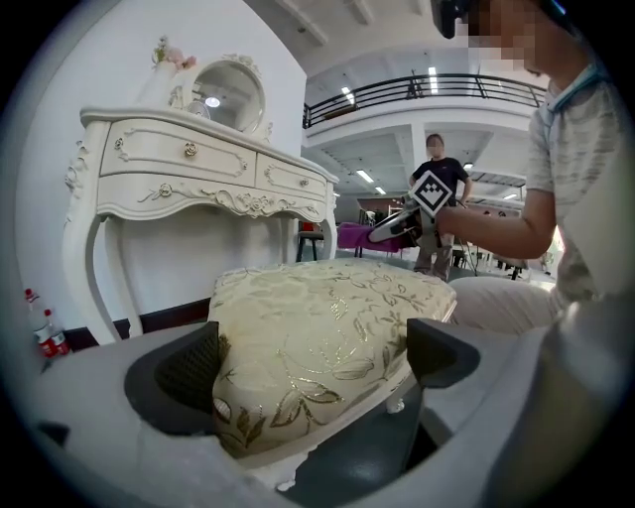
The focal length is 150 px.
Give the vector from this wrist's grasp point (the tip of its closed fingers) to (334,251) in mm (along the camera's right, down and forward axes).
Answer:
(86, -53, 716)

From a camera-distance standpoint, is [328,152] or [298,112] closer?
[298,112]

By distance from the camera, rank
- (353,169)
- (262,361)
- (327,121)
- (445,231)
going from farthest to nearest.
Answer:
(353,169)
(327,121)
(445,231)
(262,361)

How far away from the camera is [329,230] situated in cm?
78.3

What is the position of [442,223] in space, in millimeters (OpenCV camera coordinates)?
(256, -57, 255)

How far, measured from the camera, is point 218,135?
28.7cm

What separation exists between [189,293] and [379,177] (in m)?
5.745

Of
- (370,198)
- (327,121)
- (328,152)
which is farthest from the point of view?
(370,198)

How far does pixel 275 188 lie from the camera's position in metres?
0.484

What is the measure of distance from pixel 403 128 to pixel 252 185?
310.5 cm

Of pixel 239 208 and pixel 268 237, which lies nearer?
pixel 239 208

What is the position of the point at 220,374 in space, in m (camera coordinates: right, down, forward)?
(-0.057, 0.072, 0.064)

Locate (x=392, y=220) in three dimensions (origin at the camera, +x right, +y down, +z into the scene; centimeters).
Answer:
(15.3, -6.3, 28.6)

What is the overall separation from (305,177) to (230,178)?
30.6cm

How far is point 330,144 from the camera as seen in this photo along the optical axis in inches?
116.26

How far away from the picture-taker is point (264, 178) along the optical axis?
44.5 centimetres

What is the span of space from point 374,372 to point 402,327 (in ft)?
0.136

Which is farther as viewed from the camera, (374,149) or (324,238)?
(374,149)

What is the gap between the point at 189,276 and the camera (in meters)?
0.607

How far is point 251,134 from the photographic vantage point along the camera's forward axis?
0.716 meters

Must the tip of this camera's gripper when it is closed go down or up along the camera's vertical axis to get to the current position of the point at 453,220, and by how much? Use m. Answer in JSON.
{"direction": "up", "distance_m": 0.116}

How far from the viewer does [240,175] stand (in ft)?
1.239

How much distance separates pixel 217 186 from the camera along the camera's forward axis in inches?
12.86

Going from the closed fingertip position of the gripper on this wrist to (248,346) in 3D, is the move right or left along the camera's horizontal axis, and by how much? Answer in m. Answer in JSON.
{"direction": "left", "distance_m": 0.051}

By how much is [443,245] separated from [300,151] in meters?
1.215

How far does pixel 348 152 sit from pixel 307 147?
4.175ft

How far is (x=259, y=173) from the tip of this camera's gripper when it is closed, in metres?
0.480
